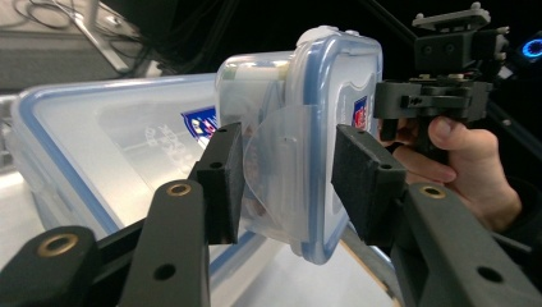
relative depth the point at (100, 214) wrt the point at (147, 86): -67 mm
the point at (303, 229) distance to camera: 142 mm
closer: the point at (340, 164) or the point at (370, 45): The point at (340, 164)
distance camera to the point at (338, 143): 112 mm
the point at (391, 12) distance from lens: 962 mm
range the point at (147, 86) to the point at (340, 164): 137 mm
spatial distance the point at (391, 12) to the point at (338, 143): 1057 mm
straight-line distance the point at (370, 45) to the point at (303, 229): 116 mm
